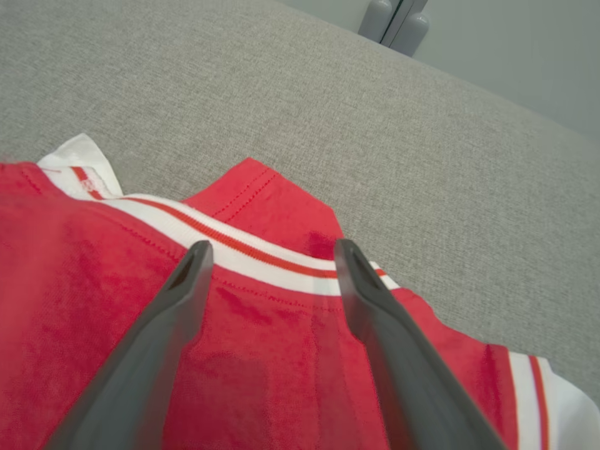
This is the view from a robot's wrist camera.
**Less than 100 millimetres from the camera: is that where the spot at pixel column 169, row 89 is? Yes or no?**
no

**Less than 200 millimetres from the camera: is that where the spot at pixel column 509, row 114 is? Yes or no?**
no

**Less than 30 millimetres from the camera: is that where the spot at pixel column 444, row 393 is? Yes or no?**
no

